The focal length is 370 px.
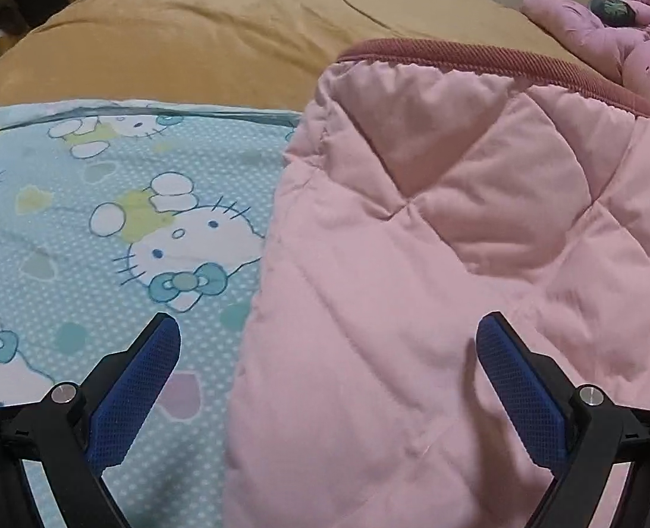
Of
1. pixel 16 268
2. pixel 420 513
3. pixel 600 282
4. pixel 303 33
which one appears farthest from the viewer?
pixel 303 33

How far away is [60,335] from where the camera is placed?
0.18 metres

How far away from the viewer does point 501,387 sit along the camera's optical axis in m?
0.09

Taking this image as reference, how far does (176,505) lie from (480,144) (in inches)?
8.70

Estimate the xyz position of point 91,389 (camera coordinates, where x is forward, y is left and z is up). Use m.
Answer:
(0.071, 0.055, -0.032)

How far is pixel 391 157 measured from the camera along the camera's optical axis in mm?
152

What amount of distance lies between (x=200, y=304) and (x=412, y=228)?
5.26 inches

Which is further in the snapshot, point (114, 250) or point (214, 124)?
point (214, 124)

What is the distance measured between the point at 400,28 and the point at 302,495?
70.6cm

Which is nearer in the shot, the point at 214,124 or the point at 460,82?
the point at 460,82

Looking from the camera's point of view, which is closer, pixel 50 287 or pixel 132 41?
pixel 50 287

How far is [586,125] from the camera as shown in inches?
4.86

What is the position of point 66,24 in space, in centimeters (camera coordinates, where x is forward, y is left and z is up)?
(40.6, 45.1, 39.1)

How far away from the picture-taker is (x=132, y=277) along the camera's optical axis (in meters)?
0.21

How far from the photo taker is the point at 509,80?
0.419ft

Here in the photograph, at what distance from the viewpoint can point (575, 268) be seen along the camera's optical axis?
0.13 m

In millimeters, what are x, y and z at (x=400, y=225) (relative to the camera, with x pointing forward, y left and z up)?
(149, -31, 16)

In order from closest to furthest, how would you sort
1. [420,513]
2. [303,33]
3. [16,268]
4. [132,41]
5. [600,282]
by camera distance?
[420,513] → [600,282] → [16,268] → [132,41] → [303,33]

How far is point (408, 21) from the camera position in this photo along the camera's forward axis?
0.61 meters

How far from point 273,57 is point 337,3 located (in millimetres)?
367

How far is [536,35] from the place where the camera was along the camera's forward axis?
87.2 cm

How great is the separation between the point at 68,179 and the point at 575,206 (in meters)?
0.34

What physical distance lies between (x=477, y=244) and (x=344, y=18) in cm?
58.3
